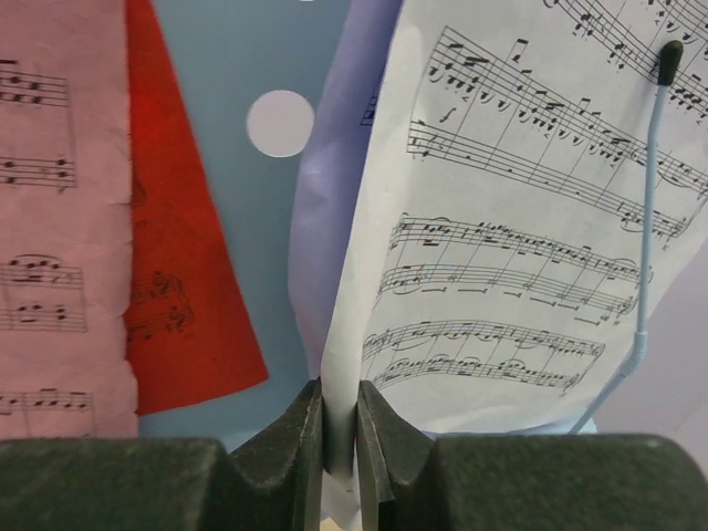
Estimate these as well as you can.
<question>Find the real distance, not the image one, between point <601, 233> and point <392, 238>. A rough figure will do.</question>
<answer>9cm</answer>
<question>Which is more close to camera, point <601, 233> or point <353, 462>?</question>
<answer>point <353, 462></answer>
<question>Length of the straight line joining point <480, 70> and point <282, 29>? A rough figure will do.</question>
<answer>5cm</answer>
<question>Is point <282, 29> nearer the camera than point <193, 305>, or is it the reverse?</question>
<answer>point <282, 29></answer>
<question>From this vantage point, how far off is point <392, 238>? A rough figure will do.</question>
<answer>15cm</answer>
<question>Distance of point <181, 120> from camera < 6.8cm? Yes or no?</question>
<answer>no</answer>
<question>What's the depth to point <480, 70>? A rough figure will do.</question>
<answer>13cm</answer>
